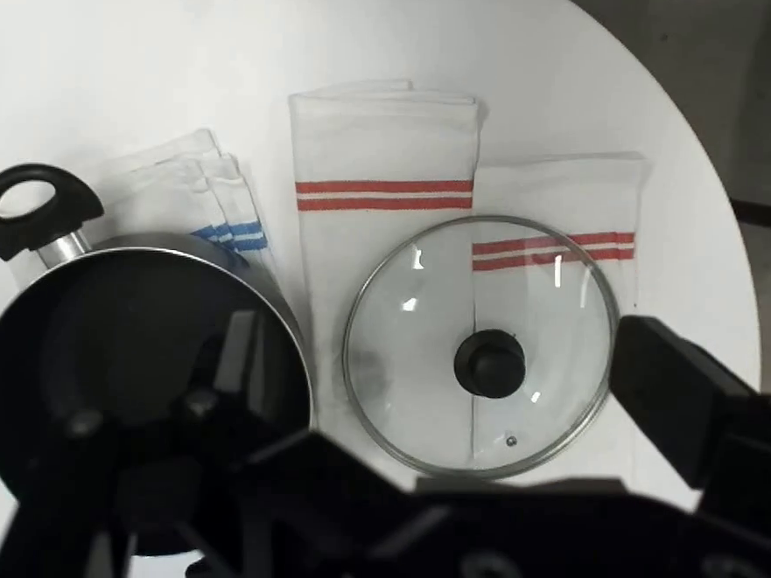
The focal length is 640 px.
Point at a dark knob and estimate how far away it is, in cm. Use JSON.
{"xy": [490, 371], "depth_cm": 54.0}
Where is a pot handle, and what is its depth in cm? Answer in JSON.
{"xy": [19, 233], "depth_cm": 44.2}
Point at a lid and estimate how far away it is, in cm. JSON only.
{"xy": [482, 318], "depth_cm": 57.8}
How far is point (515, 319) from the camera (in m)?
0.58
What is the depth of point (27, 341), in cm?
52.8
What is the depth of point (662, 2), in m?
1.27
